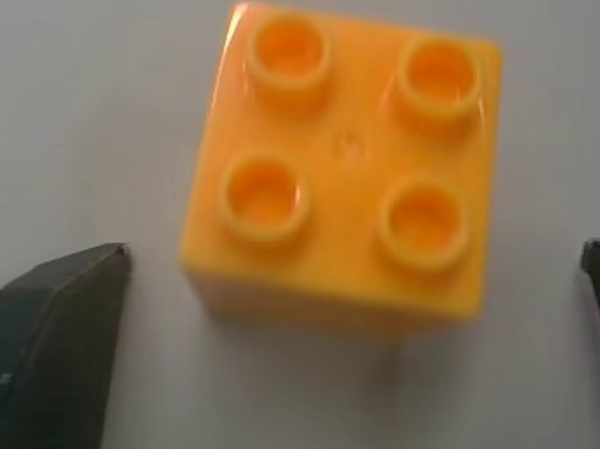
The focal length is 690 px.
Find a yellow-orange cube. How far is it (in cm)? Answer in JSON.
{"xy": [339, 212], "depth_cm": 7.8}
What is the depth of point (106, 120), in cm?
10.8
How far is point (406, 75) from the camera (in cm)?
7.9
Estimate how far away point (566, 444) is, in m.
0.10
